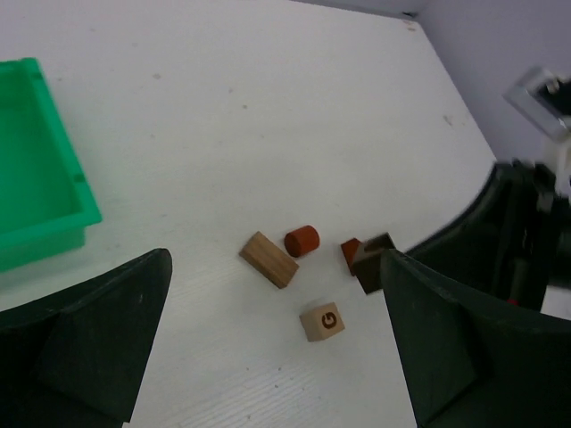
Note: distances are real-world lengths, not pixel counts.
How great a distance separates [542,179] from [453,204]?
394mm

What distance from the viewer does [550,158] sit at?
0.720ft

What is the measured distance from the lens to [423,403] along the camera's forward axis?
10.4 cm

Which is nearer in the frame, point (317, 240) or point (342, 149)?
point (317, 240)

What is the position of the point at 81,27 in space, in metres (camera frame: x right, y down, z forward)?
(-0.236, -0.213, 0.386)

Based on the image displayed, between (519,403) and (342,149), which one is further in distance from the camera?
(342,149)

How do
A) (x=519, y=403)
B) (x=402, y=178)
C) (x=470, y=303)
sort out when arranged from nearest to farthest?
(x=519, y=403) < (x=470, y=303) < (x=402, y=178)

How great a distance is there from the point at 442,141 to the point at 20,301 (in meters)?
0.677

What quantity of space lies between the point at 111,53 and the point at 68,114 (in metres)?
0.099

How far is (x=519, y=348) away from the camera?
62mm

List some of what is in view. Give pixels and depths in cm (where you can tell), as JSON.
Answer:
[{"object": "cylinder", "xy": [302, 240], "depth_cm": 38.5}, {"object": "tan bar", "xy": [268, 259], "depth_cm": 36.4}, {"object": "wedge", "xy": [350, 252]}, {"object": "arch", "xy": [378, 260]}]

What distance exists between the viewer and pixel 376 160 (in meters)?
0.547

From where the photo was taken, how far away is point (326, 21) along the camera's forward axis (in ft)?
2.083

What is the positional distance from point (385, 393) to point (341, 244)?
17.6 centimetres

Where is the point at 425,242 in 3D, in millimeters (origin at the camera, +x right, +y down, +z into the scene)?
(104, 20, 268)

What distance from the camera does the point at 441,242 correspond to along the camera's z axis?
258mm

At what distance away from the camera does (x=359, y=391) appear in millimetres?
371

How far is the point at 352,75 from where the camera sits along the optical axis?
60.7 cm
